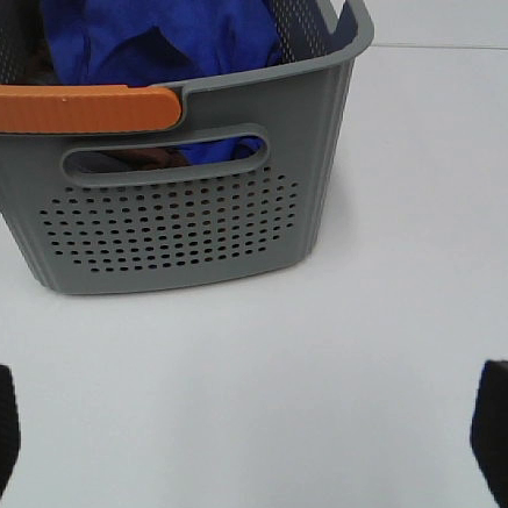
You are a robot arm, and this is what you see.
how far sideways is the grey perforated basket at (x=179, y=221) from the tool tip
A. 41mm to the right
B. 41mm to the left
B.
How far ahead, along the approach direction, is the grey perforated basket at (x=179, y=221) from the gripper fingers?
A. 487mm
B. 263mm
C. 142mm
B.
